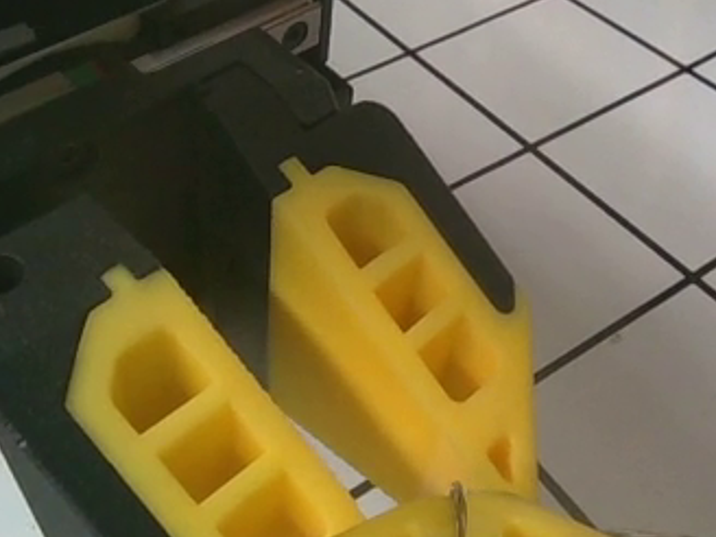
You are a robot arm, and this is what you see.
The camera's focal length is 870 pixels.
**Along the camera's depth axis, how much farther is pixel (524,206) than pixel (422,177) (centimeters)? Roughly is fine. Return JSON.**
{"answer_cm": 23}

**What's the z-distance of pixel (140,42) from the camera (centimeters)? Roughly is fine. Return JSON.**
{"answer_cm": 14}

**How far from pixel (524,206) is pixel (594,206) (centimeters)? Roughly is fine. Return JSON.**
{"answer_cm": 3}

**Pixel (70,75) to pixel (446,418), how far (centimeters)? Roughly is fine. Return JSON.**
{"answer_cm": 8}

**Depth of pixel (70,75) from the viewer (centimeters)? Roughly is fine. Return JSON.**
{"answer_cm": 14}

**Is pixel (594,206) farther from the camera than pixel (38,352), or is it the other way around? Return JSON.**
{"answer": "pixel (594,206)"}

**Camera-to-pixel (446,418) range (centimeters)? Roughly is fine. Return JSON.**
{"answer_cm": 12}

